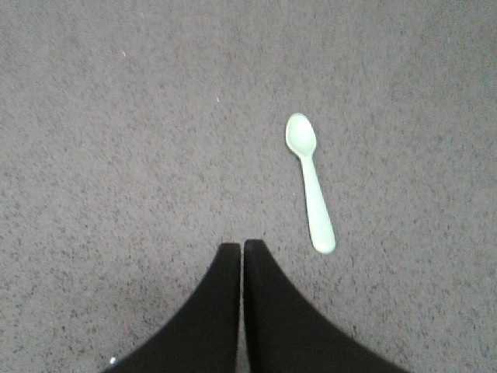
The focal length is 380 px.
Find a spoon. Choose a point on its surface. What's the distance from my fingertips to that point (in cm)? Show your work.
Where the fingertips would meet: at (240, 265), depth: about 12.0 cm
Spoon: at (300, 136), depth: about 41.4 cm
Ahead = object depth - fingertip depth = 41.4 - 12.0 = 29.4 cm
Right of the fingertips: about 6.6 cm
Down from the fingertips: about -6.6 cm
Distance = sqrt(ahead^2 + right^2 + down^2) = sqrt(29.4^2 + 6.6^2 + (-6.6)^2) = 30.8 cm
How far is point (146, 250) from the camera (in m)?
0.35
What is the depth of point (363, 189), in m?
0.40
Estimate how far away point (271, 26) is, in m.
0.52
